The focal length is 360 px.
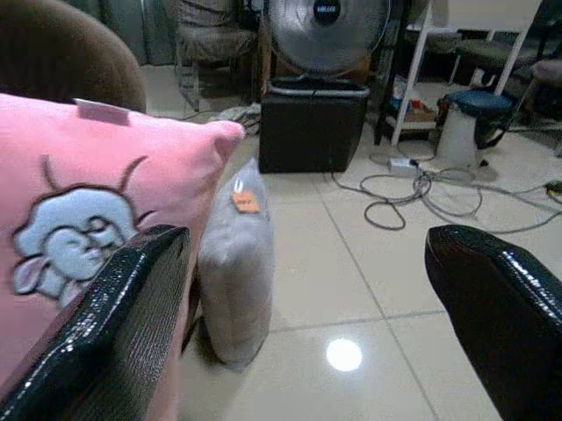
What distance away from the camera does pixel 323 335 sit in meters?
0.840

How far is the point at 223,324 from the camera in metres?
0.630

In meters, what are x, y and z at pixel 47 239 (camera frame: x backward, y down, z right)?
(-0.217, 0.020, -0.141)

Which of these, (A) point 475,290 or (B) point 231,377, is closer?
(A) point 475,290

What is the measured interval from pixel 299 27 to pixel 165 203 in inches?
48.73

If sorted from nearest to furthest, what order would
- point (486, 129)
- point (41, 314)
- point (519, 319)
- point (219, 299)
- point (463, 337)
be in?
point (519, 319) < point (463, 337) < point (41, 314) < point (219, 299) < point (486, 129)

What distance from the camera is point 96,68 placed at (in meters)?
0.767

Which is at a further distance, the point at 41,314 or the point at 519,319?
the point at 41,314

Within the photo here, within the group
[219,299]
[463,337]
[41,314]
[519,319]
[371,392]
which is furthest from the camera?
[371,392]

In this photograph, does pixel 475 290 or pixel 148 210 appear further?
pixel 148 210

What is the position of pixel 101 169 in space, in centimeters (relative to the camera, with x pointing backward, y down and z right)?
(-23.0, -2.4, -11.4)

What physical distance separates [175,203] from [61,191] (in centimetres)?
6.9

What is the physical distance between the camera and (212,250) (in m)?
0.523

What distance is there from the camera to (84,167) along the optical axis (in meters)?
0.226

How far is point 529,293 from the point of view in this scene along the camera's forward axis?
66mm

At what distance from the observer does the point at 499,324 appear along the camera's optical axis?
74 mm

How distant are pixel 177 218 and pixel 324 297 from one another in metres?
0.739

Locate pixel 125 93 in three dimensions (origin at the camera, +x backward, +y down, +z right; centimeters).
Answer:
(-81.5, -25.9, -35.2)

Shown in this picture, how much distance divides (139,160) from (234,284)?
1.095 feet

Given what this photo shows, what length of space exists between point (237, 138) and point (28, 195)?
159 mm

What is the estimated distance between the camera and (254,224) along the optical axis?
1.898ft

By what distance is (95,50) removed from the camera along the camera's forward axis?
758 millimetres

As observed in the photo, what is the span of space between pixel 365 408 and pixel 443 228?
2.412 feet
